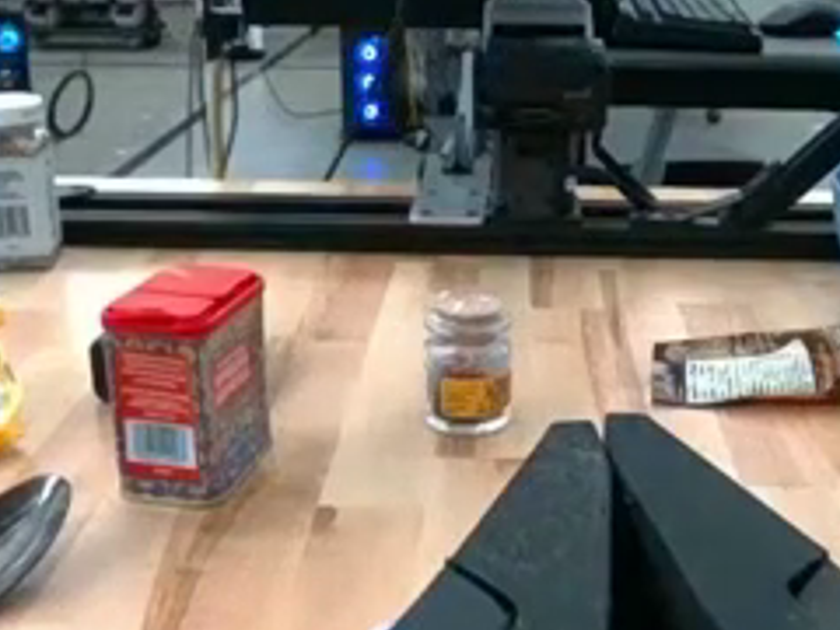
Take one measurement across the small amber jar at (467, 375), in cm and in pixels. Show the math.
Real span ~ 6.4 cm
Edges: (467, 292), (467, 432)
Span in the image = 432 - 292 = 140 px
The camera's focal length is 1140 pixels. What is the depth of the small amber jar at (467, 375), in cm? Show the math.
Distance = focal length * real span / span in the image = 1140 * 6.4 / 140 = 52.1 cm
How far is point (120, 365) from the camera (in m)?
0.45
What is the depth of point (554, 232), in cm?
76.6
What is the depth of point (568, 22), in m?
0.72
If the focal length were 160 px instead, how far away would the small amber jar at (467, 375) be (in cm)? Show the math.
Distance = focal length * real span / span in the image = 160 * 6.4 / 140 = 7.3 cm
